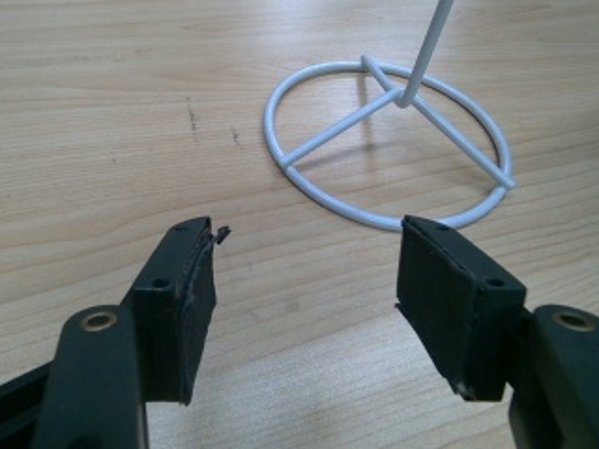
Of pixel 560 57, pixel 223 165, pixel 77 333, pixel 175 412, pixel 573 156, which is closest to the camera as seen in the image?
pixel 77 333

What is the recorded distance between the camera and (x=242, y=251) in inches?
6.89

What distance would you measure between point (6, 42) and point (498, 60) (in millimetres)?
338

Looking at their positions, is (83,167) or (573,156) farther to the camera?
(573,156)

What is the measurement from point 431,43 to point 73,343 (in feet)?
0.590

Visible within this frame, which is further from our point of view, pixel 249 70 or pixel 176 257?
pixel 249 70

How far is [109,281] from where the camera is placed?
157 millimetres

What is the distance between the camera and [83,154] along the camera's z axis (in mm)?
195

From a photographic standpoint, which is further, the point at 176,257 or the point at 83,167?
the point at 83,167

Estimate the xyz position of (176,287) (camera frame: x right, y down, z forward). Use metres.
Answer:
(-0.022, 0.011, 0.071)

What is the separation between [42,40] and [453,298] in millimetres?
292

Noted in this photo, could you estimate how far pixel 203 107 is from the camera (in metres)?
0.229

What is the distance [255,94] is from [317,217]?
9.7 centimetres

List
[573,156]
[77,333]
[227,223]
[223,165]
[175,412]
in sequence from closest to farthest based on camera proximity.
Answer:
1. [77,333]
2. [175,412]
3. [227,223]
4. [223,165]
5. [573,156]

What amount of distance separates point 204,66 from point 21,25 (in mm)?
132

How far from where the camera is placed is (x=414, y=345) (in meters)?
0.161

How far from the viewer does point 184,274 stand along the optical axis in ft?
0.252

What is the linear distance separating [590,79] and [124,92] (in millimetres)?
320

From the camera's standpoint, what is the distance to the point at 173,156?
203 mm

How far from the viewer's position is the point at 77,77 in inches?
9.12

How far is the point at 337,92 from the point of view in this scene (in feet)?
0.838

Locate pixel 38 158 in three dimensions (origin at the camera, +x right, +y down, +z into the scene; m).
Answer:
(-0.130, -0.033, 0.190)

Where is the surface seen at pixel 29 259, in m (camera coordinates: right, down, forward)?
(-0.111, 0.014, 0.157)
